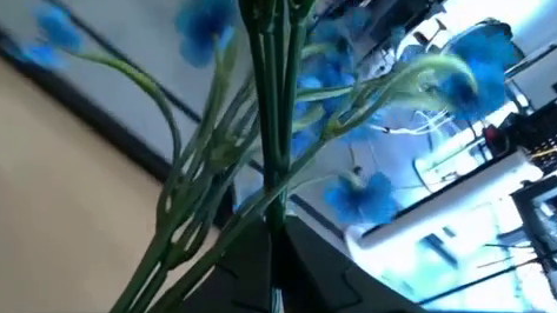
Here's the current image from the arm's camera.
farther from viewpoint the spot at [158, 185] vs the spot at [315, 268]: The spot at [158, 185]
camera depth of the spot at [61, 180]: 34.1cm
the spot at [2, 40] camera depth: 38.9cm
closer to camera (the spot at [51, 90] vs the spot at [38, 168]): The spot at [38, 168]
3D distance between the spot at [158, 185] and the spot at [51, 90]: 15.7cm
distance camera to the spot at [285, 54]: 9.9cm
